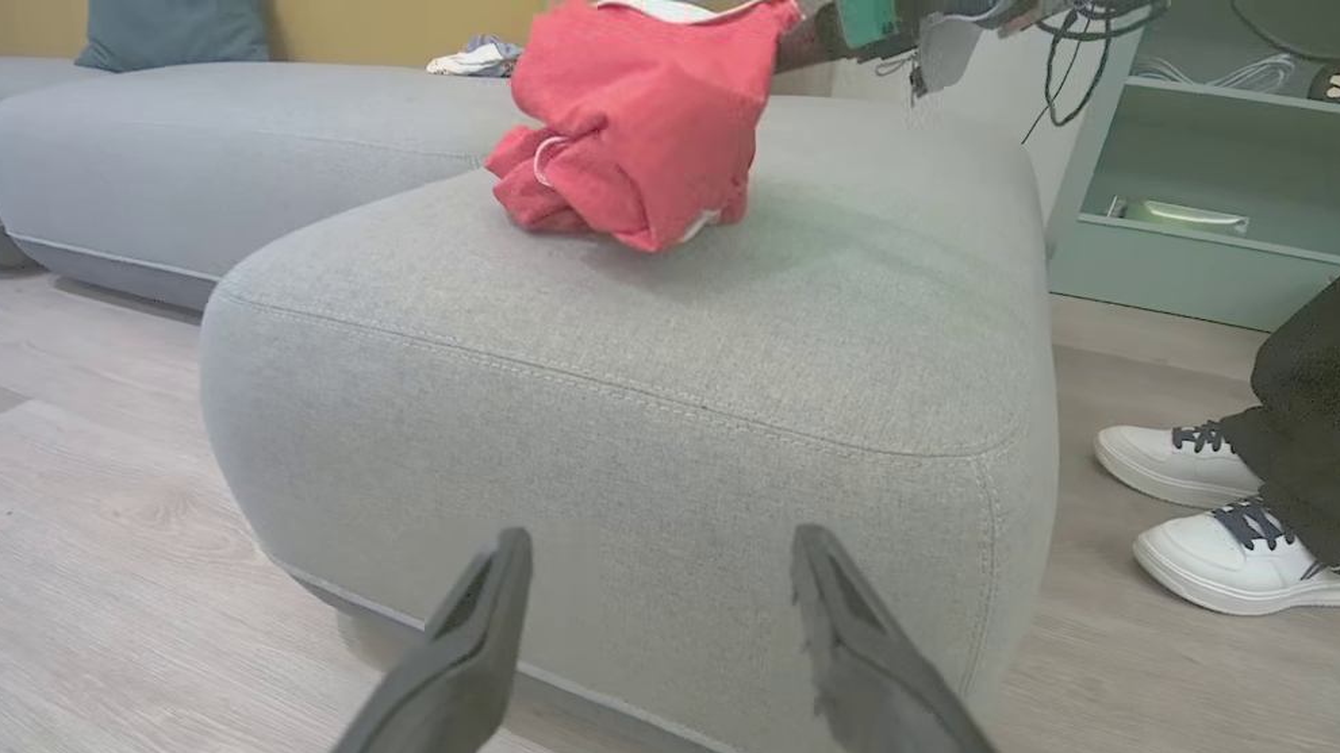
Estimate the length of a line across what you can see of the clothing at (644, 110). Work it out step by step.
Physical span ≈ 13.7 cm
Edge pixels: (513, 73), (755, 142)
Apparent span = √((755 − 513)² + (142 − 73)²) = 252 px
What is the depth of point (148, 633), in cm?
60.2
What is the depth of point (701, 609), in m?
0.35
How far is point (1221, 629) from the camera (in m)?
0.67
